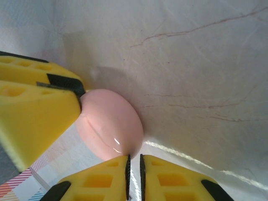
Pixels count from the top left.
### What's the minimum gripper opening that fits around the salmon-pink disc at (111, 123)?
4.8 centimeters

### Camera distance of the salmon-pink disc at (111, 123)?
9.0 centimeters

